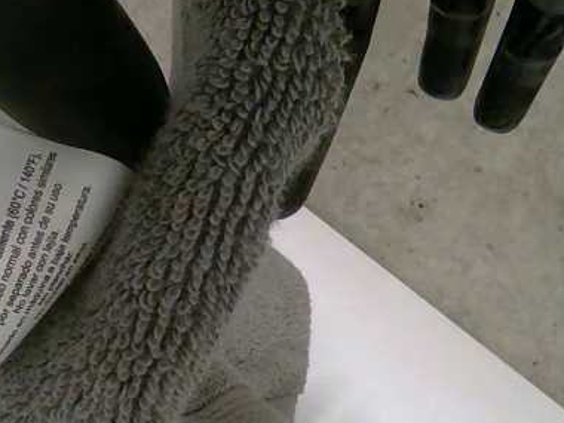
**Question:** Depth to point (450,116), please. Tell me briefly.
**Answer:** Close to 60.4 cm.

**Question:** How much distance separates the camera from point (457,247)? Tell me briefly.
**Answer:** Around 60.7 cm.

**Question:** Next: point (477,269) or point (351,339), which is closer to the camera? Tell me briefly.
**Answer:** Point (351,339) is nearer.

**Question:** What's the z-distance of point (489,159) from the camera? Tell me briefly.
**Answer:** Approximately 59.0 cm.

